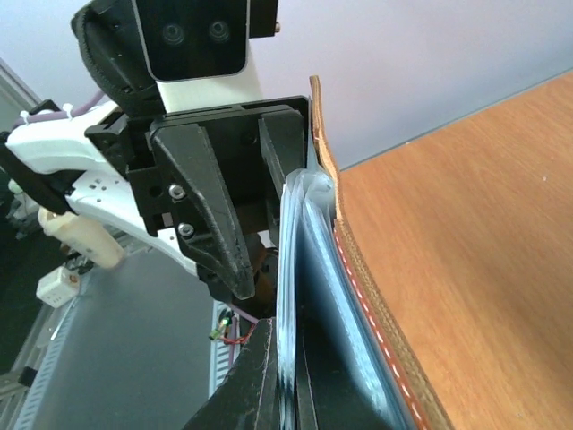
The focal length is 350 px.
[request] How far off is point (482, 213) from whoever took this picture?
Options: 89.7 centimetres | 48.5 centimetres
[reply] 48.5 centimetres
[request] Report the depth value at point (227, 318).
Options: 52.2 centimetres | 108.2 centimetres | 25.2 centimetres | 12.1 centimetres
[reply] 52.2 centimetres
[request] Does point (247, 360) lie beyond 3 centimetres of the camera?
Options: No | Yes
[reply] Yes
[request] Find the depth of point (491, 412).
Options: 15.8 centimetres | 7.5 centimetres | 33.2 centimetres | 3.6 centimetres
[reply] 33.2 centimetres
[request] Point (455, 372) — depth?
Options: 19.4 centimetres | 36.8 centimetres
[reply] 36.8 centimetres
